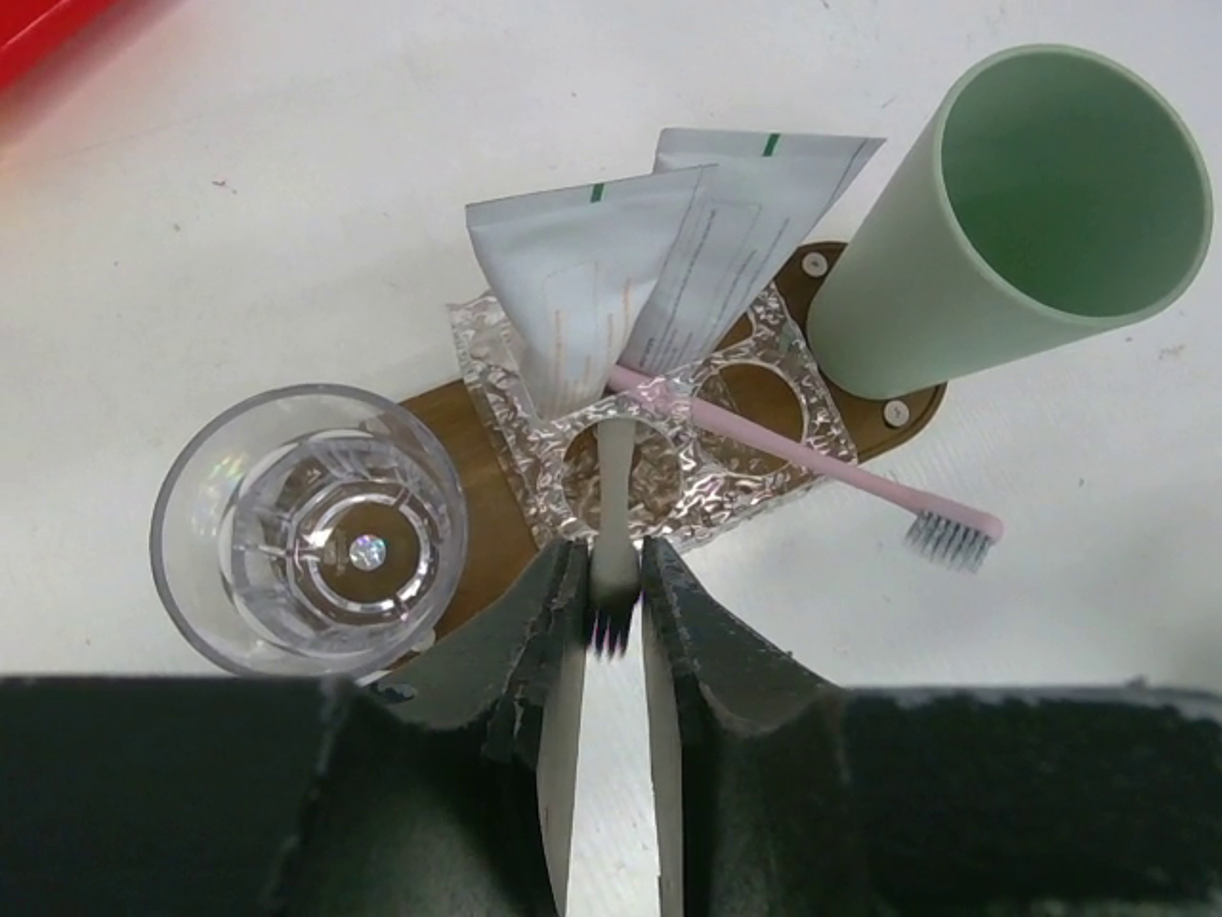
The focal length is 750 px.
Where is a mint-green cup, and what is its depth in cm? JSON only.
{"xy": [1041, 220], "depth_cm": 26.4}
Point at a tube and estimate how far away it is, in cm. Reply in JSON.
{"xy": [569, 258], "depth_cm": 16.0}
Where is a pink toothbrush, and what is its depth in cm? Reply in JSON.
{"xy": [951, 533], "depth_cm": 19.2}
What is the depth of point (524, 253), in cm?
15.1
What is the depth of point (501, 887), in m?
0.07
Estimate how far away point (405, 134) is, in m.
0.35
